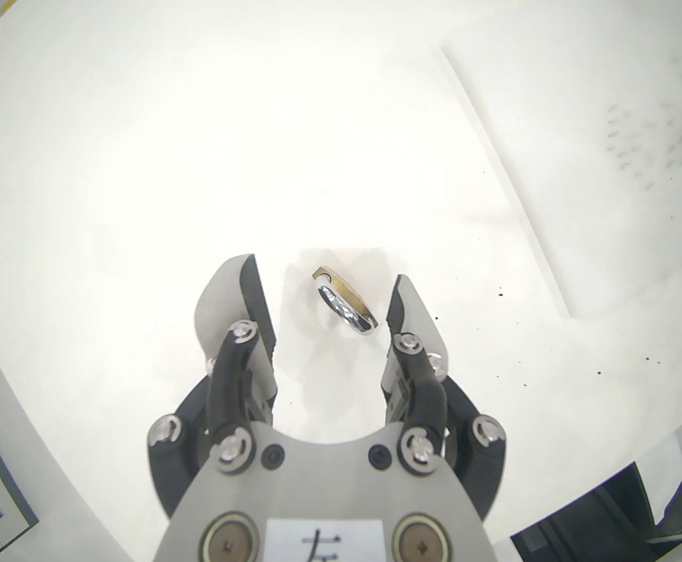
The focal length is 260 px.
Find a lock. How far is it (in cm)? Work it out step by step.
Pixel: (345, 308)
Opposite edges: (315, 271), (372, 329)
Size in the image = √((372 − 315)² + (329 − 271)²) = 81 px
Actual size ≈ 4.7 cm
Depth = focal length × actual size ÷ size in the image = 260 × 4.7 ÷ 81 = 15.1 cm
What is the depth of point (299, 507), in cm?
5.0
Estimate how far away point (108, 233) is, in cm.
17.9
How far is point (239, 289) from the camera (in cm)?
10.0
